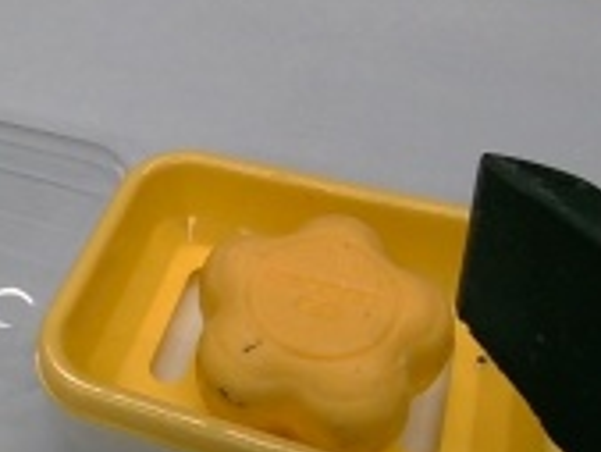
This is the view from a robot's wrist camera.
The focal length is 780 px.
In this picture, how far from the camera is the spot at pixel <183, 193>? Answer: Maybe 9.6 in.
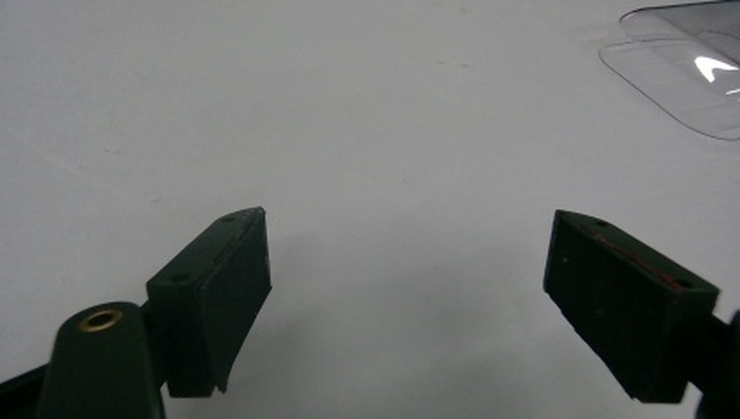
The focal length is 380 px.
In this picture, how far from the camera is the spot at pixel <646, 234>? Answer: Maybe 7.0 in.
